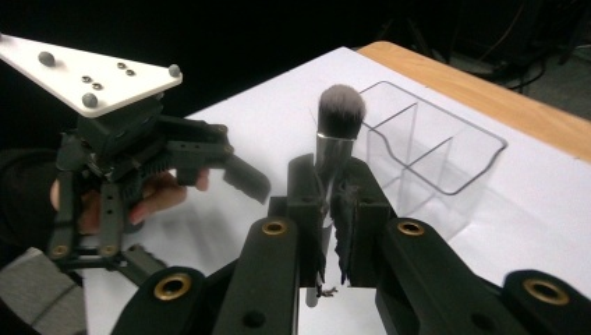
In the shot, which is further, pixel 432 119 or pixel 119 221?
pixel 432 119

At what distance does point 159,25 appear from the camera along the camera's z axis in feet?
2.741

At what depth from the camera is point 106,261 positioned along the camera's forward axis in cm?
16.5

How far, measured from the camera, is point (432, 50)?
1434 mm

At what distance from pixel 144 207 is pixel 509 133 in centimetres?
40.3

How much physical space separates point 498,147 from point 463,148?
1.29 inches

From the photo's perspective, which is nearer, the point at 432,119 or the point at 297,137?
the point at 432,119

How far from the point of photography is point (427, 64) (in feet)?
1.722

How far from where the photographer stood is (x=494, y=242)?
0.274m

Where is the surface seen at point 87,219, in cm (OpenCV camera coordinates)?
(-12.5, 3.2, 18.1)

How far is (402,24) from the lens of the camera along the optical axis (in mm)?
1356

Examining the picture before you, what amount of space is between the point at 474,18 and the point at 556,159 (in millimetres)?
1352

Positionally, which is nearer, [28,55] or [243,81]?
[28,55]

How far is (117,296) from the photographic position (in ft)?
0.967

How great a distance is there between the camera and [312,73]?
52.4 cm

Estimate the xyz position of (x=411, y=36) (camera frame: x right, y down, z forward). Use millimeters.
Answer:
(533, -593, 1375)

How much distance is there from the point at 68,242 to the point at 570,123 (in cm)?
53.2
